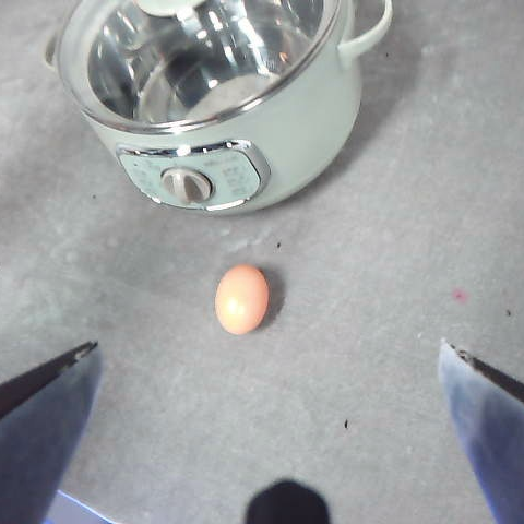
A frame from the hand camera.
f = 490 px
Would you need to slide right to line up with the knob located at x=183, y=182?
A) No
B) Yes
A) No

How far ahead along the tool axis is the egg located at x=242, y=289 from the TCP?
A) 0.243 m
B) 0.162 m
A) 0.243 m

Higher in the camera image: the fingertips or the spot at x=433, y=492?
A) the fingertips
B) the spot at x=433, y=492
A) the fingertips

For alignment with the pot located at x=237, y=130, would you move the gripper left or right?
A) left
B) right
A) left

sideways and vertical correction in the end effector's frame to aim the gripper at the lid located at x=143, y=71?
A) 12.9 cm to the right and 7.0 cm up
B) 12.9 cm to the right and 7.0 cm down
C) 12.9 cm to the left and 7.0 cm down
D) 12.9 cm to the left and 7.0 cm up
D) 12.9 cm to the left and 7.0 cm up

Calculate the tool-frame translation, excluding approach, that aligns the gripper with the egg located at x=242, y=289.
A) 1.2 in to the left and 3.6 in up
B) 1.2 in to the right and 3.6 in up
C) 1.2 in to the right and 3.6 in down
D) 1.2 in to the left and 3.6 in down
D) 1.2 in to the left and 3.6 in down

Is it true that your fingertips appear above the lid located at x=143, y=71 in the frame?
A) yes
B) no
B) no

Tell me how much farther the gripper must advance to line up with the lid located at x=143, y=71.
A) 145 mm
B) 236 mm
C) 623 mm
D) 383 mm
D) 383 mm

